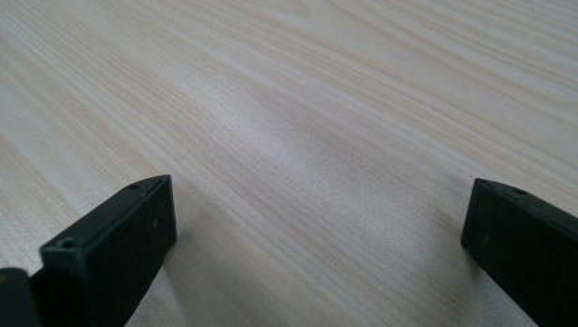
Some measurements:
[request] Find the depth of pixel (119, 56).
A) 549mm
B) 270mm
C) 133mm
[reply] C) 133mm
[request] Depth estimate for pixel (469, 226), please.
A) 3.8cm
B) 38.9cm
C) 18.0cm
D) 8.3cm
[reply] D) 8.3cm
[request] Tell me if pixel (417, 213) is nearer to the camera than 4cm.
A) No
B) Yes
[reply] A) No
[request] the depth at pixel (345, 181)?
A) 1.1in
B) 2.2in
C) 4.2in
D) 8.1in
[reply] C) 4.2in
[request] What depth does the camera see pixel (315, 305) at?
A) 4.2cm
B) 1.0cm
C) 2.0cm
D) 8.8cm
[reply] D) 8.8cm
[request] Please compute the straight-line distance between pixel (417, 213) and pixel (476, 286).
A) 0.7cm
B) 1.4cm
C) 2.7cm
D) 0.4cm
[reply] C) 2.7cm
